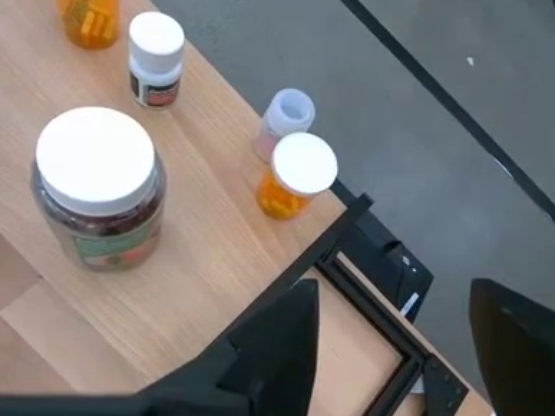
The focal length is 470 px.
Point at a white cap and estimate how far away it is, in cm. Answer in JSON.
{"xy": [93, 149], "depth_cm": 21.7}
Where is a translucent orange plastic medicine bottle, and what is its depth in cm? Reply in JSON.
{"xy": [96, 25], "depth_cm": 33.2}
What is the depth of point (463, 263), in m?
1.730
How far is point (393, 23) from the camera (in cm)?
198.7
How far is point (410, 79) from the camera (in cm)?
192.5
